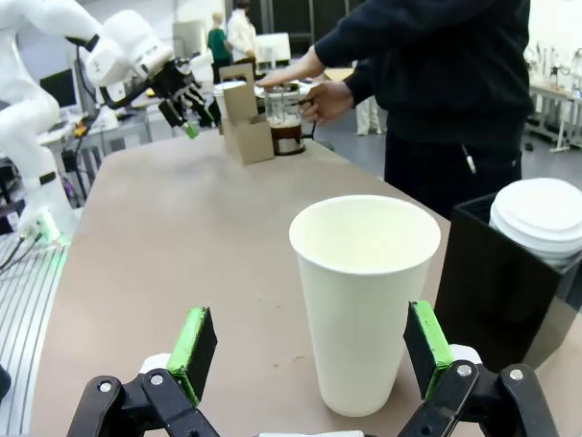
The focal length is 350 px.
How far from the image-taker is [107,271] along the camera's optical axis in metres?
0.465

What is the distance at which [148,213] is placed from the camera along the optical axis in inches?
24.47

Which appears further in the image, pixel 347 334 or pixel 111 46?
pixel 111 46

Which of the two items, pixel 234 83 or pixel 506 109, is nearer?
pixel 506 109

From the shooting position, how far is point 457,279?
0.271 m

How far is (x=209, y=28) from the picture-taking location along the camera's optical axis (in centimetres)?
534.5

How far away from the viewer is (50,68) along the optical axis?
4.364 m

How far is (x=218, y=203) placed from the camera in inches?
24.99

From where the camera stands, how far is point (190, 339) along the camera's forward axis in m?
0.109

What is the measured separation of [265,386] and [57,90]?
10.983 feet

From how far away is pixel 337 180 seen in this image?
0.684m

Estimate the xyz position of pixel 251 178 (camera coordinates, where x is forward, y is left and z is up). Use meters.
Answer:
(0.732, 0.084, 0.085)

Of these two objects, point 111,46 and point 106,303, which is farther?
point 111,46

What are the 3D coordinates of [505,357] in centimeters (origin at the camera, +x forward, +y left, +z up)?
(22.8, -17.2, -11.1)

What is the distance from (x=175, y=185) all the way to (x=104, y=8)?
5743 millimetres

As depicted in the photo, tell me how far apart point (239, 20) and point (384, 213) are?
4.510 m

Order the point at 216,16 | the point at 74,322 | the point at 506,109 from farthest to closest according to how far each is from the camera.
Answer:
1. the point at 216,16
2. the point at 506,109
3. the point at 74,322

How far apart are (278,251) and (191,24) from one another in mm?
6045

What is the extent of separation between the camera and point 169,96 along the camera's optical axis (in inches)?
27.17

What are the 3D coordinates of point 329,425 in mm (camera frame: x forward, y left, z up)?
(249, -31, -168)

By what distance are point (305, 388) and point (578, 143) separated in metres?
5.392

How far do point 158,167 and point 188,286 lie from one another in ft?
1.715

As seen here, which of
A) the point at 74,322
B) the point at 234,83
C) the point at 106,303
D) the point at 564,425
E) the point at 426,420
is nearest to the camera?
the point at 426,420
